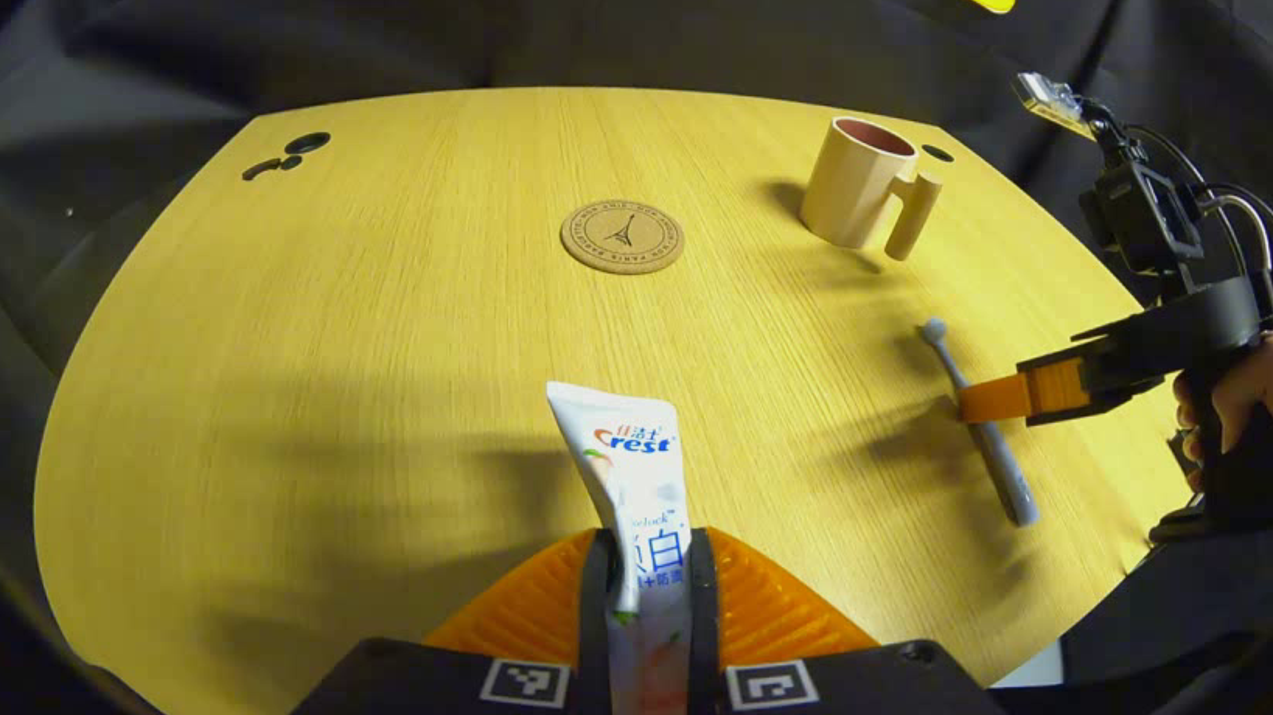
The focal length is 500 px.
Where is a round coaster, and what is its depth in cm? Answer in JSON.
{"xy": [619, 233], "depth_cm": 35.8}
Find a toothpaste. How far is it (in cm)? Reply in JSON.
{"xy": [619, 428], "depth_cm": 14.2}
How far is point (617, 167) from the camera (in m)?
0.43
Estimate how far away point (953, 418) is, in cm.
28.9
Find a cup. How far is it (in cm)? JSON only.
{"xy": [868, 160], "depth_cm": 33.3}
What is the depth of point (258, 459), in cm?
19.3
